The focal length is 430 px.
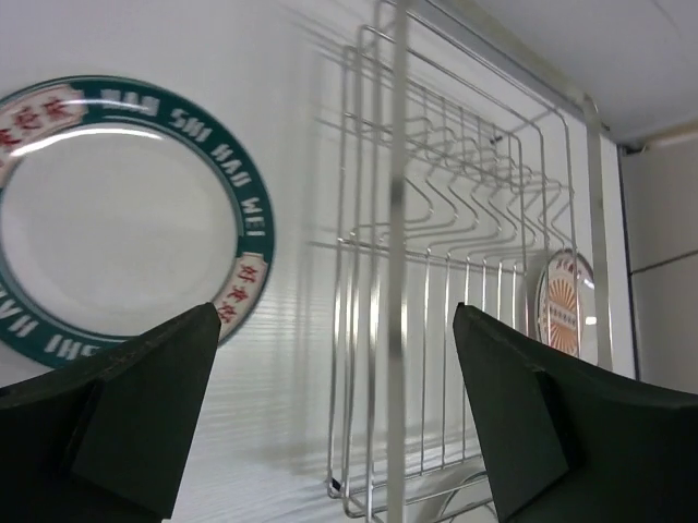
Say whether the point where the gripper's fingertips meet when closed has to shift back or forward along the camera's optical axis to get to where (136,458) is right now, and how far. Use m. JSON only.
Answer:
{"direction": "back", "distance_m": 0.056}

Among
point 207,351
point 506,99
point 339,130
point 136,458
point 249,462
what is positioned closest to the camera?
point 136,458

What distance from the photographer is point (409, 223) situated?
422 millimetres

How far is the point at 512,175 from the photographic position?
547mm

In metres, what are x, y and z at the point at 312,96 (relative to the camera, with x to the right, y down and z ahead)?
(-0.035, -0.141, 0.364)

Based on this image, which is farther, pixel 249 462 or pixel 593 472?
pixel 249 462

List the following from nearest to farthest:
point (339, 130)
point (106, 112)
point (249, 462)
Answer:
point (106, 112) → point (249, 462) → point (339, 130)

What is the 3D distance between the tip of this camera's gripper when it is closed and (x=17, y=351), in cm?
17.5

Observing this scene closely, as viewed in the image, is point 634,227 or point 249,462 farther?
point 634,227

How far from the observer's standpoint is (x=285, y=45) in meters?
0.351

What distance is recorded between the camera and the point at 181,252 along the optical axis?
0.918 feet

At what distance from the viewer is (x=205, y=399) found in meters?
0.282

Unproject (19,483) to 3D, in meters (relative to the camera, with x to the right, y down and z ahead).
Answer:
(-0.049, 0.032, 0.062)

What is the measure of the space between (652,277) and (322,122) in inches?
36.25

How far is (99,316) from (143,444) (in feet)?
0.591

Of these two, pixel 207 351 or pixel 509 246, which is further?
pixel 509 246

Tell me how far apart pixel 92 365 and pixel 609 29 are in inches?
29.72

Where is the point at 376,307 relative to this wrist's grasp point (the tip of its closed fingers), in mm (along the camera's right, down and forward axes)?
(28, 22, 232)

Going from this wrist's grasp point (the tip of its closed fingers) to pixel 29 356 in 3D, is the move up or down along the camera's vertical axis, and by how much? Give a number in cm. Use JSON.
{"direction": "down", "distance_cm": 3.0}

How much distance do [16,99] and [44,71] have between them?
0.096 ft

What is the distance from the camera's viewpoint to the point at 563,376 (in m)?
0.082

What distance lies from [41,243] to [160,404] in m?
0.184

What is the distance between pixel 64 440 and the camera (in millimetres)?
70

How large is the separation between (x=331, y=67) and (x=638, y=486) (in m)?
0.386

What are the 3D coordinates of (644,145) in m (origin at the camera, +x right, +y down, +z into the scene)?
(0.678, -0.271, 0.985)

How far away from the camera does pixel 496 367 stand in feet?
0.352

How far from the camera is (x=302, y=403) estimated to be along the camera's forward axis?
32.7 cm
